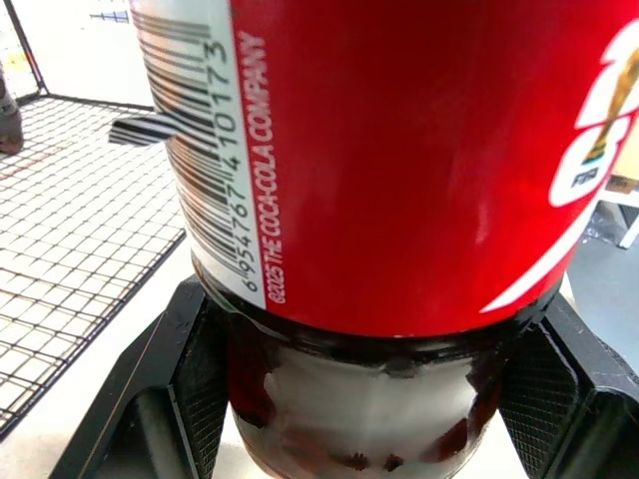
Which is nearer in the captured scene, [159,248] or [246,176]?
[246,176]

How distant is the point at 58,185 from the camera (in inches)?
10.87

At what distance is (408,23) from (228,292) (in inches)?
1.64

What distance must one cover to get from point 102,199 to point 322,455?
0.840ft

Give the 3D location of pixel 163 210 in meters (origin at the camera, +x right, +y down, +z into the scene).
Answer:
(-0.104, -0.021, 0.262)

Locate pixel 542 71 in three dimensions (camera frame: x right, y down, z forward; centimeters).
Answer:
(2.2, -1.7, 3.9)

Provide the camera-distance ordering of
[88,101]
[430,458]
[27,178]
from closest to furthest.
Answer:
[430,458]
[27,178]
[88,101]

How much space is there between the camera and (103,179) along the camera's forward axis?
0.286 metres

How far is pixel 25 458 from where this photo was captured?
0.137m

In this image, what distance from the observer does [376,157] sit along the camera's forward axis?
0.143 feet

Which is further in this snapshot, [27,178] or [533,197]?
[27,178]

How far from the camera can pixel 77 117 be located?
0.365m

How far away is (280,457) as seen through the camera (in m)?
0.073

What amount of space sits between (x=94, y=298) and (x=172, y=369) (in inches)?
6.55

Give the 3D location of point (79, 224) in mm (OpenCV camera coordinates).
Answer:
(-149, -11, 244)

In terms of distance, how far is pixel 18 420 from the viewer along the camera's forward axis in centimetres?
14.7

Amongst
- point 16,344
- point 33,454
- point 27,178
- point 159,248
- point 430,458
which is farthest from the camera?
point 27,178

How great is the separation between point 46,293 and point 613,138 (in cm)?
23.4

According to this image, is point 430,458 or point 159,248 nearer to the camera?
point 430,458

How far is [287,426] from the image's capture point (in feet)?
0.219

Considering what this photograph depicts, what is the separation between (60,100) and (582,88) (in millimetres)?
473

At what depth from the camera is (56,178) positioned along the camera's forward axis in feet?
0.928
